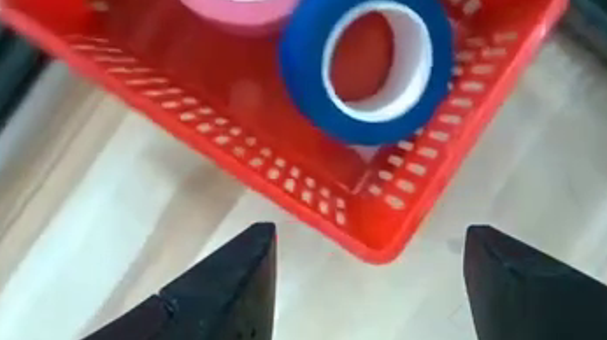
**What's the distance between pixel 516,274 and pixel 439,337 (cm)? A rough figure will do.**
17 centimetres

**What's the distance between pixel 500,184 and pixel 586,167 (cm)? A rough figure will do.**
4 centimetres

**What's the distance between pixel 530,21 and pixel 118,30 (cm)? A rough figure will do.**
16 centimetres

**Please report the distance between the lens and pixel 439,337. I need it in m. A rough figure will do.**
0.24 metres

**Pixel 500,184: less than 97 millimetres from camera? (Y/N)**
N

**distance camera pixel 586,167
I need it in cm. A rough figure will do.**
24 centimetres

